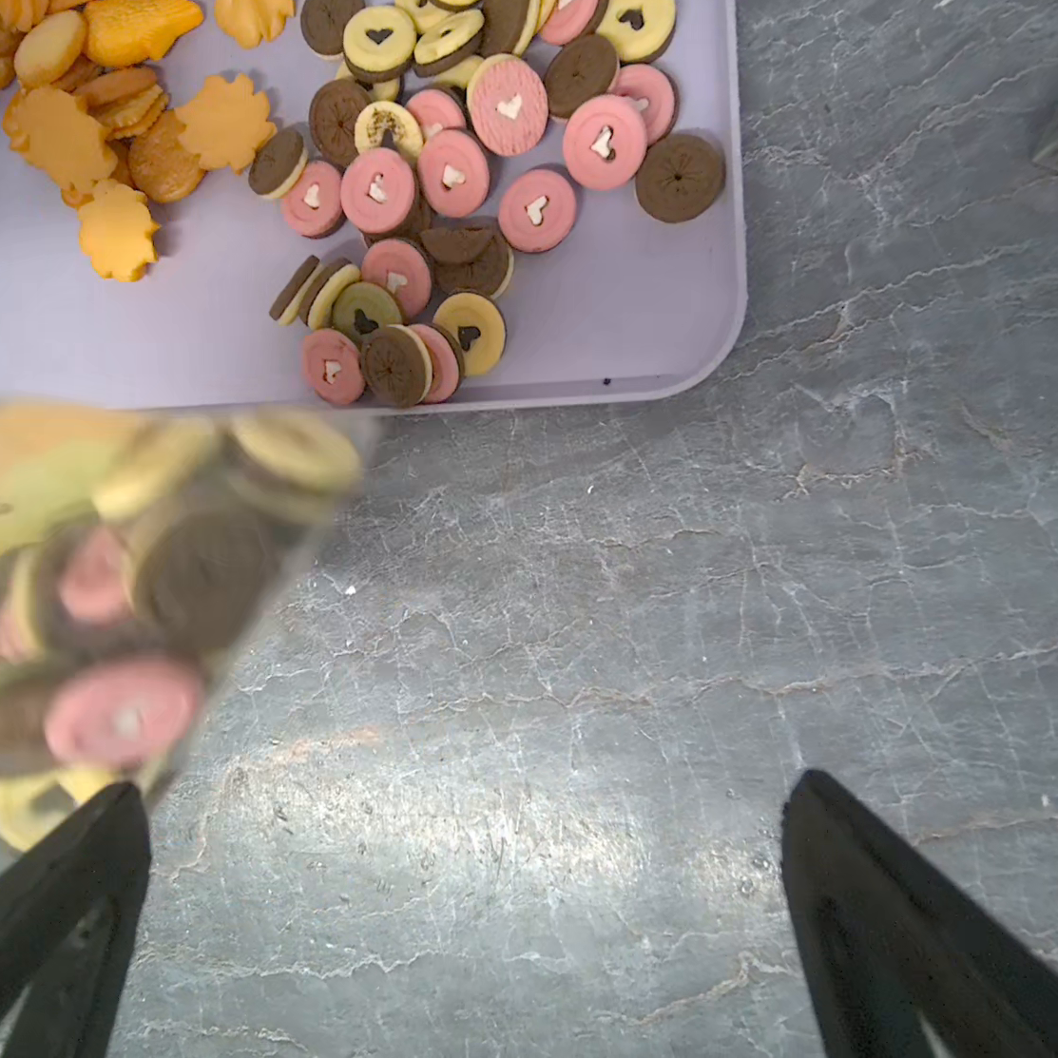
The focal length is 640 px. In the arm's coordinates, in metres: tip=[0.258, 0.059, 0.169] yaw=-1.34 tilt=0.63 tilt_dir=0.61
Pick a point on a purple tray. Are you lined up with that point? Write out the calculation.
Purple tray: at (170, 341)
Where the gripper would land if it went straight down: (566, 656)
Offset right in the picture ≈ -0.186 m
Offset up in the picture ≈ 0.131 m
Picture right, in the arm's axes = (cos(yaw), sin(yaw)) = (cos(-1.34), sin(-1.34)) = (0.229, -0.973)
Picture up, in the arm's axes = (-sin(yaw), cos(yaw)) = (0.973, 0.229)
Move = offset right × picture right + offset up × picture up = -0.186 × (0.229, -0.973) + 0.131 × (0.973, 0.229) = (0.085, 0.211) m
New position = tip + move = (0.258, 0.059) + (0.085, 0.211) = (0.343, 0.270) m
Length of the move = √(0.085² + 0.211²) = 0.227 m
Lined up (within 0.02 m)? 0.227 ≥ 0.02, so no
